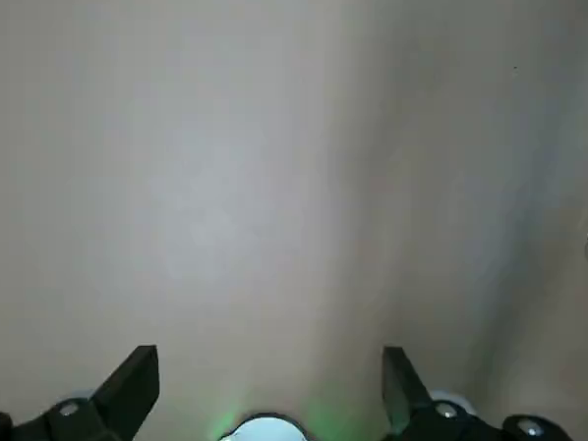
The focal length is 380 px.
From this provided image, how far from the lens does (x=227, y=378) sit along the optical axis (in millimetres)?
676

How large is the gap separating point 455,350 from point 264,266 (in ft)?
1.202

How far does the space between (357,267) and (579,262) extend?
36.4cm

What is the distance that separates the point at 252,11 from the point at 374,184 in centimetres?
29.8

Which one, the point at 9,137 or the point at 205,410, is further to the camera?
the point at 205,410

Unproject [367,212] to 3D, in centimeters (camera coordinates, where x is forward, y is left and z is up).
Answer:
(59.6, -11.4, 1.2)

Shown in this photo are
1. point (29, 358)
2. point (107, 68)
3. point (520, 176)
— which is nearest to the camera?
point (107, 68)

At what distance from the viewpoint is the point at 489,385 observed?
67.9 centimetres

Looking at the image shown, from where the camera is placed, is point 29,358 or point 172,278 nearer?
point 172,278

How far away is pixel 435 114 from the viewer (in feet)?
1.827

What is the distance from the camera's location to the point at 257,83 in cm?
54.6

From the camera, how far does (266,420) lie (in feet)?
2.252

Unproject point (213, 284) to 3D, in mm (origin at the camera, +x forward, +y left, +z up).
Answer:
(628, 132, -106)

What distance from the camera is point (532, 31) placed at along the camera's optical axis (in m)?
0.528

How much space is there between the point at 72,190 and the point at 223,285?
0.277m

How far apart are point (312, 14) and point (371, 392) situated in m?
0.626

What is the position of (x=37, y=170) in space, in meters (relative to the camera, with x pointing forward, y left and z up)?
(0.578, 0.390, 0.076)

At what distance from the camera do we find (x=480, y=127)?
561 millimetres

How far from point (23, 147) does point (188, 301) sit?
0.342 meters

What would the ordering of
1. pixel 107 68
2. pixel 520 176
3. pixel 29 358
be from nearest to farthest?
1. pixel 107 68
2. pixel 520 176
3. pixel 29 358

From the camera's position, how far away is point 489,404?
69.0cm

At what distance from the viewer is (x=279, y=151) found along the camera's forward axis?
1.873 feet

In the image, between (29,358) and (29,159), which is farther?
(29,358)
